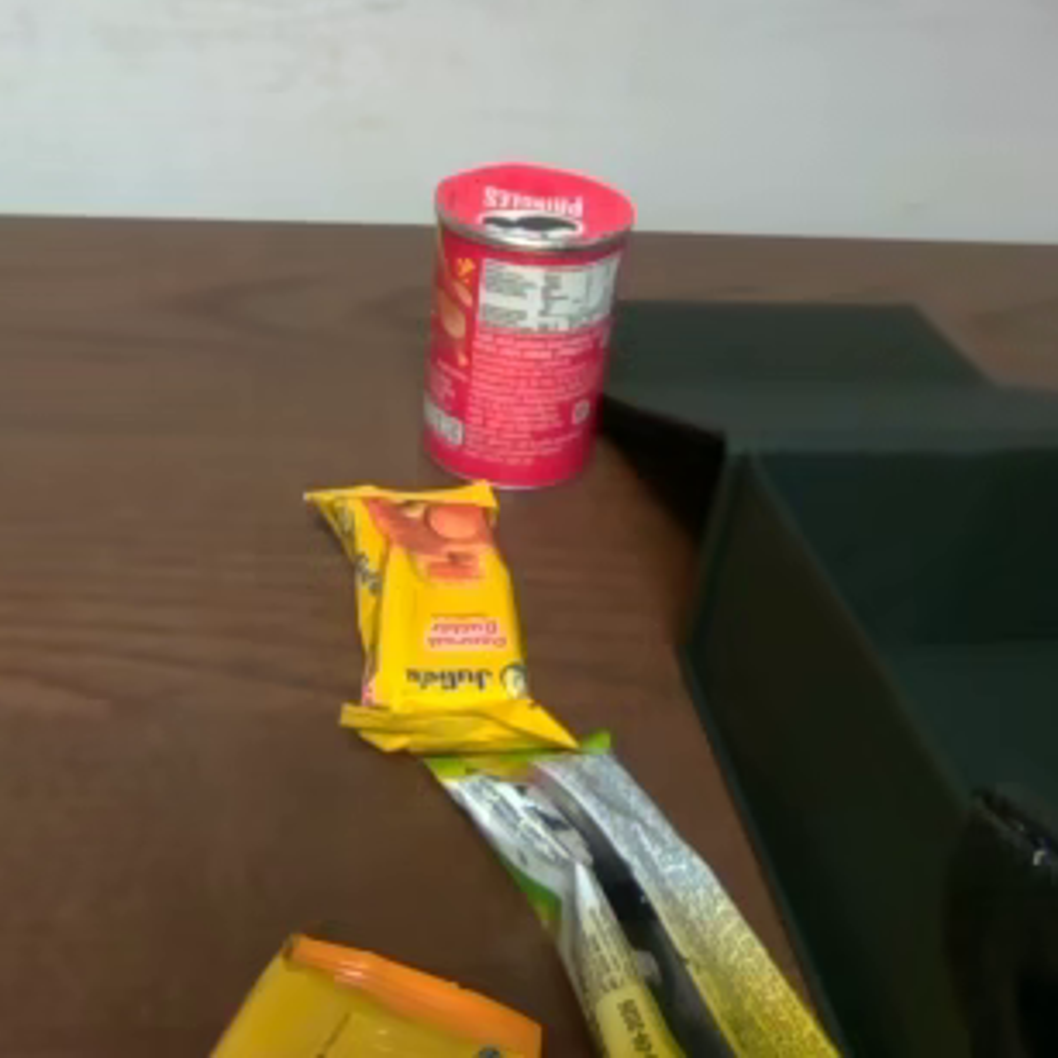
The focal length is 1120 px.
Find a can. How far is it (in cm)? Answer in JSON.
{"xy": [535, 225], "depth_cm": 38.4}
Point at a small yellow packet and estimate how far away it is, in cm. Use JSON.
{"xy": [435, 604], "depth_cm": 32.0}
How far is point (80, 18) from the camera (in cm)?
57.4
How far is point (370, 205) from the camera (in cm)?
63.8
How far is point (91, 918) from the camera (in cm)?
26.4
